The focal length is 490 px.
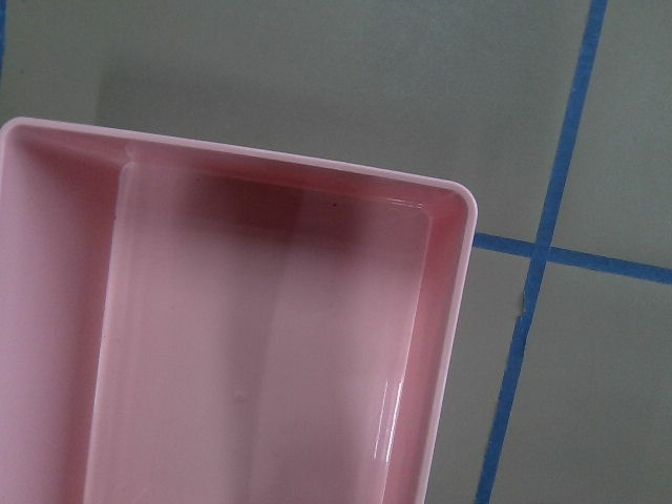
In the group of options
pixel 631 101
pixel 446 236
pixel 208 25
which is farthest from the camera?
pixel 208 25

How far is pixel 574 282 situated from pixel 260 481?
261 millimetres

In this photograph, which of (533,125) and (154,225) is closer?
(533,125)

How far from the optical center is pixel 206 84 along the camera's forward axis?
1.114 ft

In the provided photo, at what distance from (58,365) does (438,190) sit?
0.882 ft

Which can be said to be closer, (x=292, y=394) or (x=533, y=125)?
(x=533, y=125)

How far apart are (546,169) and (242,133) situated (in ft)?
0.681

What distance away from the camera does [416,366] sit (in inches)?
11.78

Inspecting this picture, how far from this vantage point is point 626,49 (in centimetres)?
31.1

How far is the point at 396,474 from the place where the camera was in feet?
1.047

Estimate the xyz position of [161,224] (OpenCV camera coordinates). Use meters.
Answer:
(-0.125, -0.019, 0.346)

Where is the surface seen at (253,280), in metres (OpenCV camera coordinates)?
(-0.059, 0.022, 0.343)

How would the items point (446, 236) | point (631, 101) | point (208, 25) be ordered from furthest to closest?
point (208, 25)
point (631, 101)
point (446, 236)

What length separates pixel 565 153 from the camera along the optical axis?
319 millimetres

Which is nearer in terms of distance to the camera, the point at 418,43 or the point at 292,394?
the point at 418,43

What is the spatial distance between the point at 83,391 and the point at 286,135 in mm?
233

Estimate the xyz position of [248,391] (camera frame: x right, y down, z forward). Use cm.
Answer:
(-6.4, 10.1, 34.9)

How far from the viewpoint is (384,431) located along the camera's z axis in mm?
342

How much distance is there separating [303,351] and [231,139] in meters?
0.158

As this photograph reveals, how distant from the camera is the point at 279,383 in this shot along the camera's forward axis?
0.346 metres

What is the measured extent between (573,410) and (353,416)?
0.151 meters

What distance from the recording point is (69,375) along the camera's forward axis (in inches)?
13.07

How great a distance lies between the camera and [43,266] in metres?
0.292
